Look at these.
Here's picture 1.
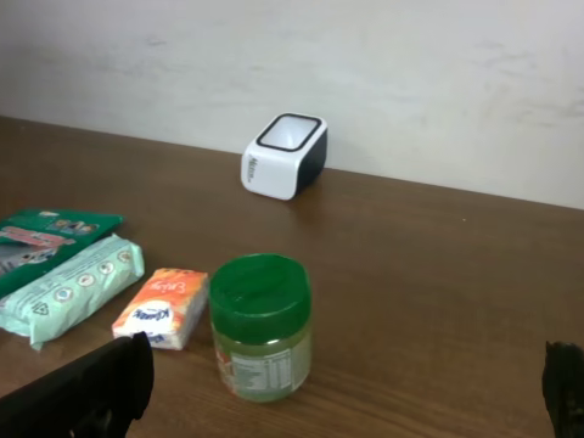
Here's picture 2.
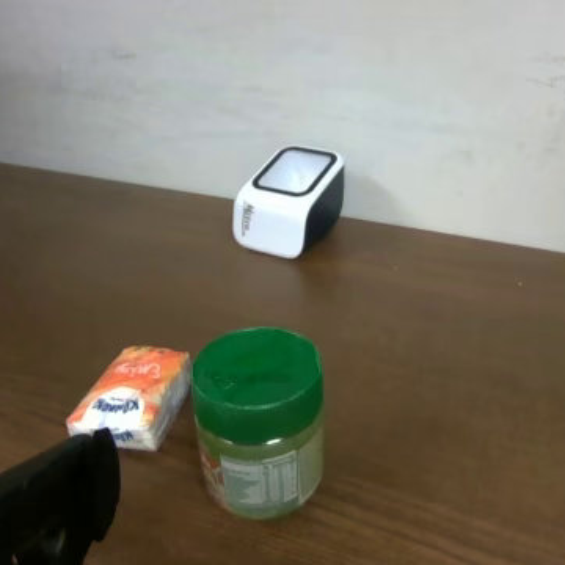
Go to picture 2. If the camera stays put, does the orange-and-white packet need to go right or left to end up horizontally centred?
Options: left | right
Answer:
right
